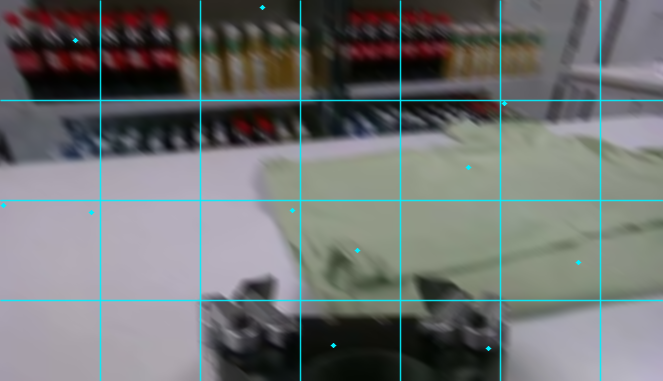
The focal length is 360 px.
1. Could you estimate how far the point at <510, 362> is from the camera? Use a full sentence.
As far as I can tell, the point at <510, 362> is 23.3 centimeters from the camera.
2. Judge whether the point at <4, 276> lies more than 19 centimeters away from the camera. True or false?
true
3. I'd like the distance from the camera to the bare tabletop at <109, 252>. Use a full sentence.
From the lens, the bare tabletop at <109, 252> is about 32.4 centimeters away.
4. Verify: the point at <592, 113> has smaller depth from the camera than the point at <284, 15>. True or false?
false
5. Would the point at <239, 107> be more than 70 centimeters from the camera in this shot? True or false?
true
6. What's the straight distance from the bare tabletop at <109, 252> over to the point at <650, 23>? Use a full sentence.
The direct distance between the bare tabletop at <109, 252> and the point at <650, 23> works out to 327.1 centimeters.
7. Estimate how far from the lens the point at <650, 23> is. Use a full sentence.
The point at <650, 23> has a depth from the camera of 234.6 centimeters.
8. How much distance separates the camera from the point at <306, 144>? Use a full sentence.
The range from the camera to the point at <306, 144> is 57.7 centimeters.
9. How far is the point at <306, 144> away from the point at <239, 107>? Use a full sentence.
A string stretched from the point at <306, 144> to the point at <239, 107> would measure 87.6 centimeters.
